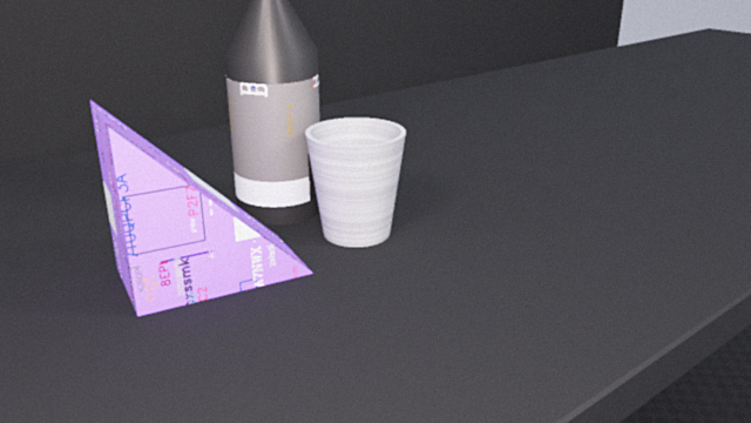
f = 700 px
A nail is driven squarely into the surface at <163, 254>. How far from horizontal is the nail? 0 degrees.
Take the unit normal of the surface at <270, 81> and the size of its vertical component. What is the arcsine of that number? 1 degree.
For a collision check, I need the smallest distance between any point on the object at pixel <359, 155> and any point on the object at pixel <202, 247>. 2.9 centimeters.
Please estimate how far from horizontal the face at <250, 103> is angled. 90 degrees.
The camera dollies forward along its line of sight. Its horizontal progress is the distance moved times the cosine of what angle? 23 degrees.
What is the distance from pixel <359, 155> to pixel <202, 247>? 11.5 centimeters.
